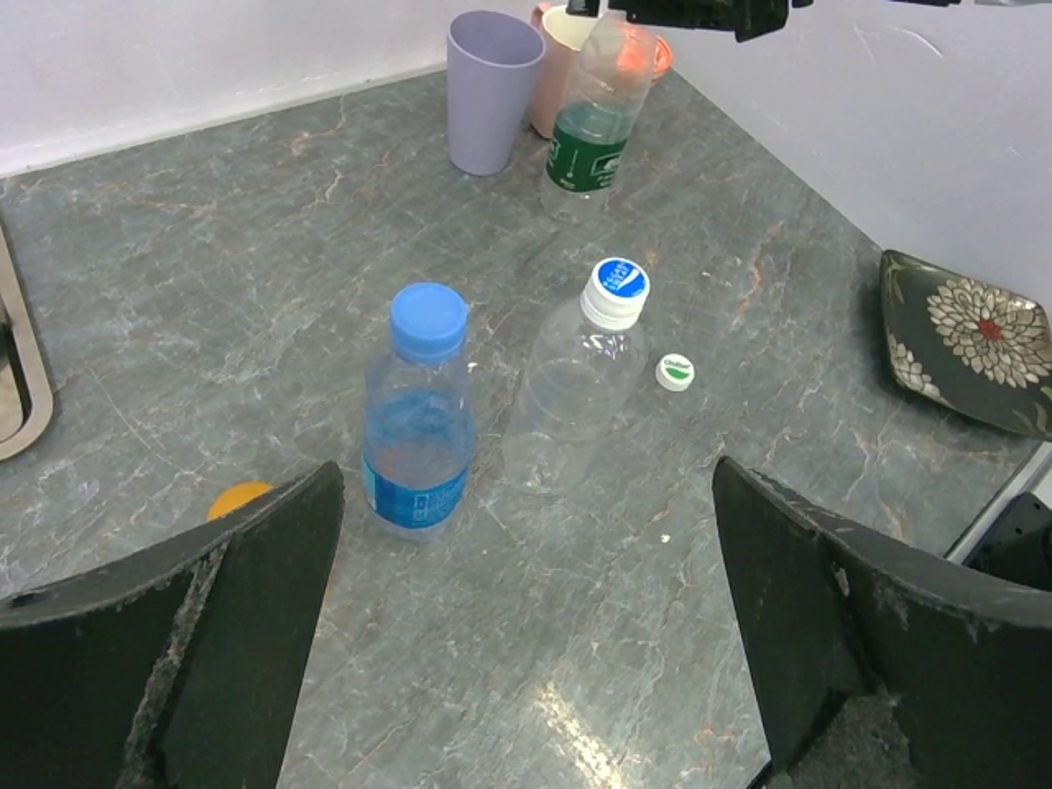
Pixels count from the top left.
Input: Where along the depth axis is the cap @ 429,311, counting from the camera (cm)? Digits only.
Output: 27.0
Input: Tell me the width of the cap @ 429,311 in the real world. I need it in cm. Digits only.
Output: 3.1
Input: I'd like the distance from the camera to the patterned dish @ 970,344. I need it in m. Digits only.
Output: 0.656
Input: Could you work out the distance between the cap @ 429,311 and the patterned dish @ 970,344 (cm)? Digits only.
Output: 62.6
